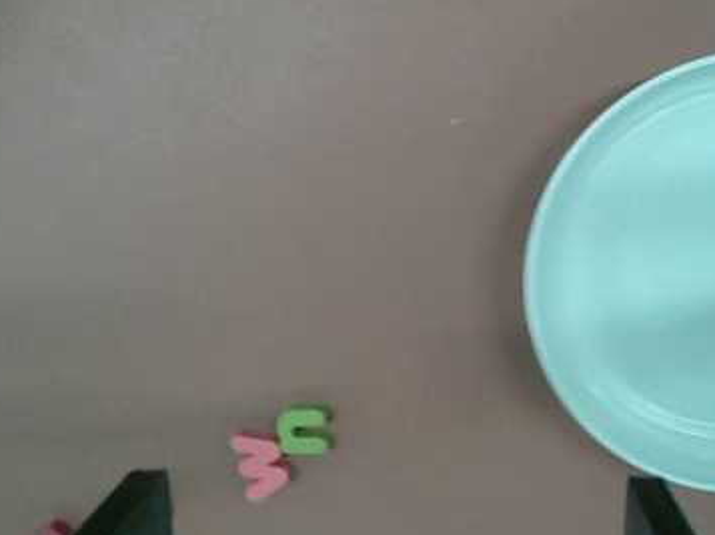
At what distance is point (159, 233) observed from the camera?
39.6 cm

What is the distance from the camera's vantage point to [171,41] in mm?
372

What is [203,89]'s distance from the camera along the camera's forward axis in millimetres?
375

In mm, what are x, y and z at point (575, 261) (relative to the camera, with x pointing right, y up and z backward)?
(100, 3, -347)

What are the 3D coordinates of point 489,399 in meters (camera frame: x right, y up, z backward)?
(0.065, -0.065, -0.382)

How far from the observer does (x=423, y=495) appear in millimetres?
401

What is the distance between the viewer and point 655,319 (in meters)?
0.350

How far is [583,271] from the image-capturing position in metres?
0.349

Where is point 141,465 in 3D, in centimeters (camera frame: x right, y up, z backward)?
(-11.1, -10.3, -42.9)

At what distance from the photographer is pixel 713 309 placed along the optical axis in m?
0.344

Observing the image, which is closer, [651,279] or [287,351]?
[651,279]

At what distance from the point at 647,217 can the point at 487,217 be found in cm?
7.4

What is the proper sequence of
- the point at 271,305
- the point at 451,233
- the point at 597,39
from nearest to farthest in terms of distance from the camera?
1. the point at 597,39
2. the point at 451,233
3. the point at 271,305

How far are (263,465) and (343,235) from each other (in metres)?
0.127

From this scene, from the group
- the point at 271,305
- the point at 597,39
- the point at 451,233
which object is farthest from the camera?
the point at 271,305

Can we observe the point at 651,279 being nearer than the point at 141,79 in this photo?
Yes

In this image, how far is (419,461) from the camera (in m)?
0.397

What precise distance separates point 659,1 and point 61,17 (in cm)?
28.0

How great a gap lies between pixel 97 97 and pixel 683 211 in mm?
283

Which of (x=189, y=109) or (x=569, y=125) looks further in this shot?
(x=189, y=109)

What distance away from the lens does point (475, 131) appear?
0.352 meters

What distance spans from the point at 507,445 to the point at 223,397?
146mm

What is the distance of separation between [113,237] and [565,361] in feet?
0.752
